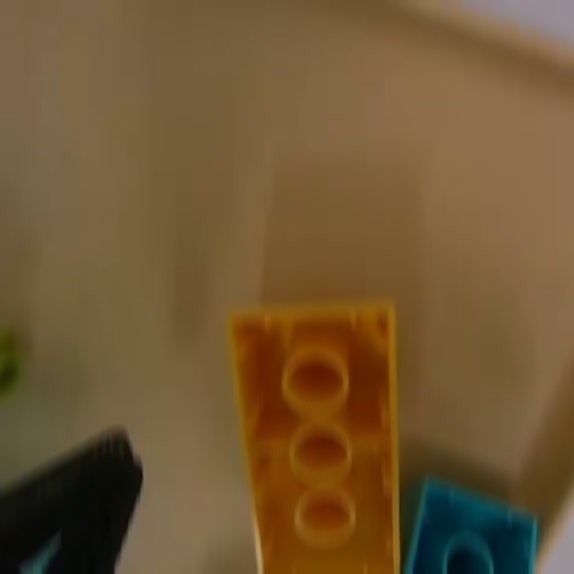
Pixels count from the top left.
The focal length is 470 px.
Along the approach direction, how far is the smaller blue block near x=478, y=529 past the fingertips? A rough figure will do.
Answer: 9 millimetres.
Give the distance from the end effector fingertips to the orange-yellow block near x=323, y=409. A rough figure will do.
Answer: 13 millimetres.
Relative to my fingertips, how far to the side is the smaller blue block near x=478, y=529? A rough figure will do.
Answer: 30 millimetres to the right.
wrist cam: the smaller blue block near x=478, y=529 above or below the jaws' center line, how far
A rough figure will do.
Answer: 33 millimetres down.
